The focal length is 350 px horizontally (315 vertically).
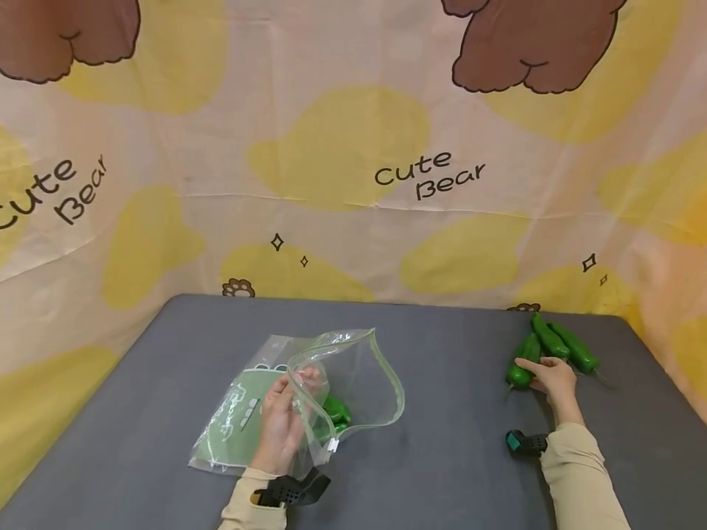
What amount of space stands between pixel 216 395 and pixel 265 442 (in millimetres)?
208

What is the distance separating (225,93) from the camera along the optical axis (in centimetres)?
53.6

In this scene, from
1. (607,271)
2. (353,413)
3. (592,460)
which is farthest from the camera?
(607,271)

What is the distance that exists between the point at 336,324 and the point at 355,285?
0.099 meters

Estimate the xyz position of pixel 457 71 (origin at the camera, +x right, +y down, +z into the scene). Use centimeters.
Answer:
(14.6, -30.1, 47.9)

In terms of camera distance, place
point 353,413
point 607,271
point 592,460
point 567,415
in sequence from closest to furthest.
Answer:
point 592,460
point 567,415
point 353,413
point 607,271

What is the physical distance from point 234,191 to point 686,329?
2.762 ft

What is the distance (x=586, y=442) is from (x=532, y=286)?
14.03 inches

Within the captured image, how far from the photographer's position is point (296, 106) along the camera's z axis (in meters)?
0.537

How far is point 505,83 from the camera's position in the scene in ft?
1.597

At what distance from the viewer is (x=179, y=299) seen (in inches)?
31.20

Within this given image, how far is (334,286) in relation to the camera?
761 millimetres

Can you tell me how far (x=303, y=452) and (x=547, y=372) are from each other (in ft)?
1.285

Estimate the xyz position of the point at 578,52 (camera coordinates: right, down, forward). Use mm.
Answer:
(302, -318, 451)

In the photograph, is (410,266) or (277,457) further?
(410,266)

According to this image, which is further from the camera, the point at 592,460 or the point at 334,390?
the point at 334,390

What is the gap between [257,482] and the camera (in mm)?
404

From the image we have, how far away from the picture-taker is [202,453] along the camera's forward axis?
512mm

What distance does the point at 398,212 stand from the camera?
2.050ft

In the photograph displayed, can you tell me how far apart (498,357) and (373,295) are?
285 mm

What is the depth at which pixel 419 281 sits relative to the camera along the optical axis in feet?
2.381

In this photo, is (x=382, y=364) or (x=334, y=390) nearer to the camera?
(x=382, y=364)

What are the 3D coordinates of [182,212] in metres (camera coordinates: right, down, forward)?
(-0.322, -0.110, 0.676)
